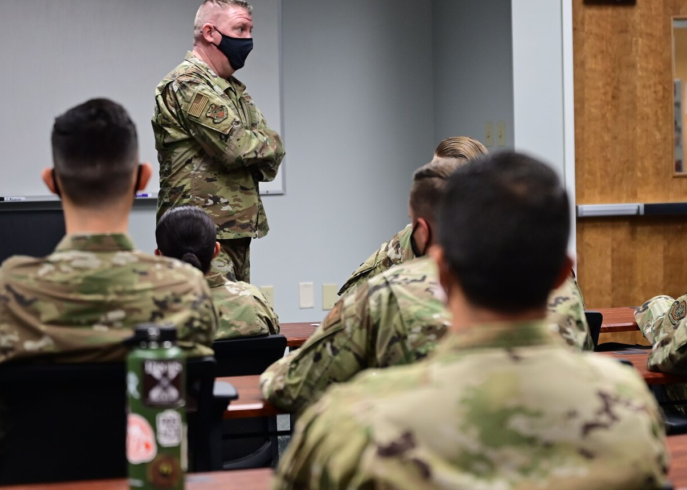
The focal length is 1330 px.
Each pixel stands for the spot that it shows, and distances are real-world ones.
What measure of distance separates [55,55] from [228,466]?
3769 mm

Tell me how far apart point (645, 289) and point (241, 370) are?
4.17 meters

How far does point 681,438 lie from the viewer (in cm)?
230

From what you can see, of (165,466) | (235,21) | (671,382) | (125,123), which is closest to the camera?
(165,466)

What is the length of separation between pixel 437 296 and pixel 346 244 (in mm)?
4749

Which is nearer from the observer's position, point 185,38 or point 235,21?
point 235,21

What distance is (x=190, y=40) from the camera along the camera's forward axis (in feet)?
22.7

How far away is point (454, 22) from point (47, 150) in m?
2.24

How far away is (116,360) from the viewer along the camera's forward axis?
2.32m

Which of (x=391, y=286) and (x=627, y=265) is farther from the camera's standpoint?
(x=627, y=265)

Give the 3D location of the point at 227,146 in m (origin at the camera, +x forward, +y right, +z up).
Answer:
(5.29, -0.46, 0.39)

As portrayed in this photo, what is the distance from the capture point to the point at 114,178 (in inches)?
94.4

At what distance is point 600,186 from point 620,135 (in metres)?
0.30

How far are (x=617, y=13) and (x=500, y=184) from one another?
566 cm

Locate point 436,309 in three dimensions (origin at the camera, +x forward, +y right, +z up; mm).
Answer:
(2503, 175, -122)

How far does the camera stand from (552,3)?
6.71 metres

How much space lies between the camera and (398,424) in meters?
1.44

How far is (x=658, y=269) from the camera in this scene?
23.3 feet

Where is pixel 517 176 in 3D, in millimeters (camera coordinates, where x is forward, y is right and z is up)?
(1547, 204, 80)

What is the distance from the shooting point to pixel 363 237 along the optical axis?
23.9ft

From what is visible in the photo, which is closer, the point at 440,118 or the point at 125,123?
the point at 125,123

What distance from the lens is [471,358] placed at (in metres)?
1.49

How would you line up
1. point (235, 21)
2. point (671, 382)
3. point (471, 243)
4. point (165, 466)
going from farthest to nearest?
point (235, 21) → point (671, 382) → point (165, 466) → point (471, 243)
